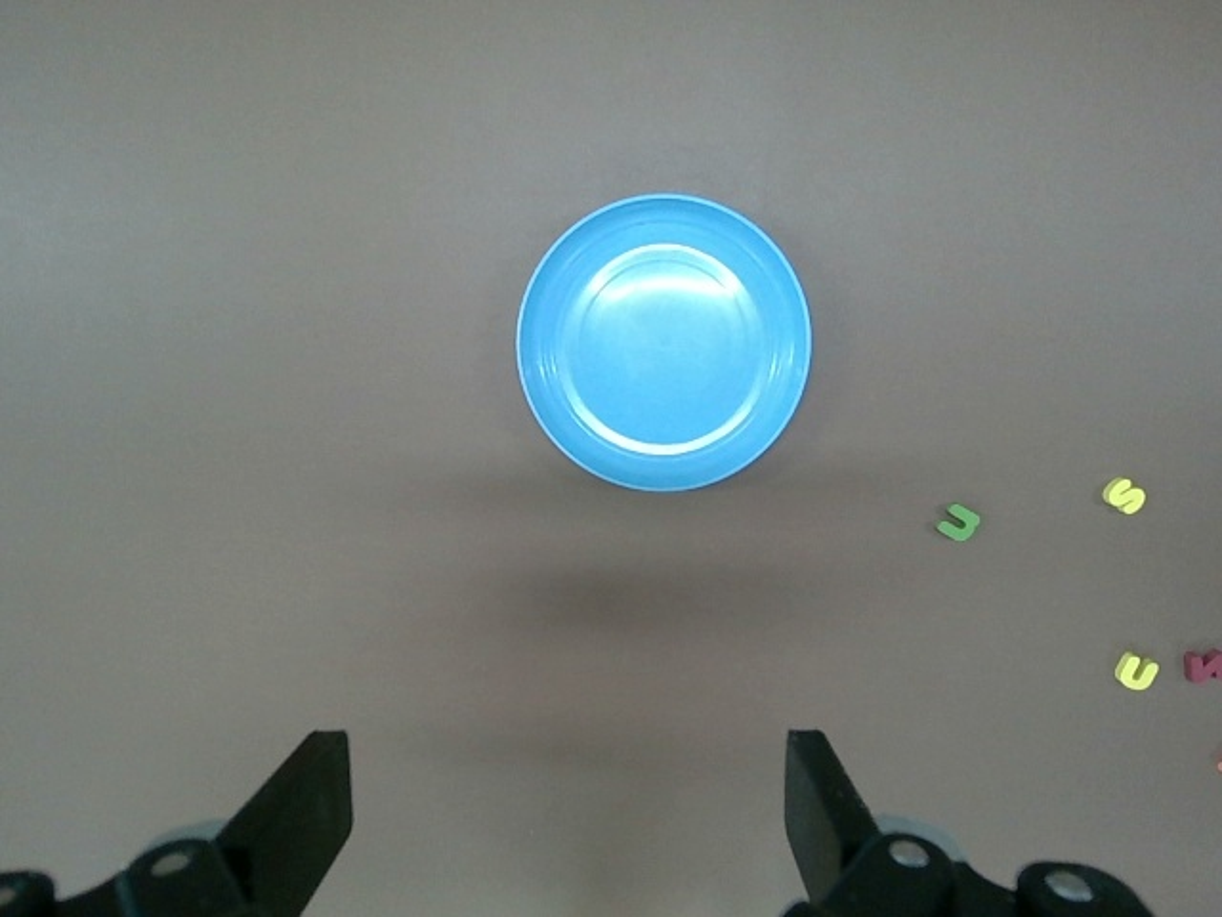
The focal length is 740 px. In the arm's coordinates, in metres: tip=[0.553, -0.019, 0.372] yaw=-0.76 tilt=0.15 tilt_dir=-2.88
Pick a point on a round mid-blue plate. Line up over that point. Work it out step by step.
Round mid-blue plate: at (663, 323)
Where the gripper would land: (644, 441)
Gap right in the image: about 0.014 m
Gap up in the image: about 0.082 m
Image right, in the arm's axes = (cos(yaw), sin(yaw)) = (cos(-0.76), sin(-0.76)) = (0.725, -0.689)
Image up, in the arm's axes = (-sin(yaw), cos(yaw)) = (0.689, 0.725)
Move = gap right * image right + gap up * image up = 0.014 * (0.725, -0.689) + 0.082 * (0.689, 0.725) = (0.067, 0.050) m
Target = tip + move = (0.553, -0.019) + (0.067, 0.050) = (0.620, 0.031) m
Length of the move = sqrt(0.067^2 + 0.050^2) = 0.084 m
Lined up to begin with (within 0.02 m)? 0.084 >= 0.02, so no
